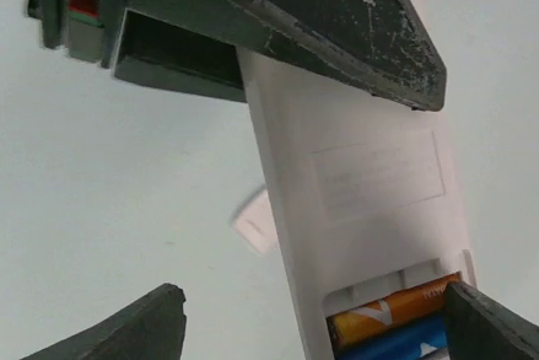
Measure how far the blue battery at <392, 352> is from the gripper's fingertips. Roughly 2.7 cm.
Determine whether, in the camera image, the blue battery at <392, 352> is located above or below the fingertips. In the camera image, the blue battery at <392, 352> is below the fingertips.
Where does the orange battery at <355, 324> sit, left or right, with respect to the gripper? Pretty sure it's right.
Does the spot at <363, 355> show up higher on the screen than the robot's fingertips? No.
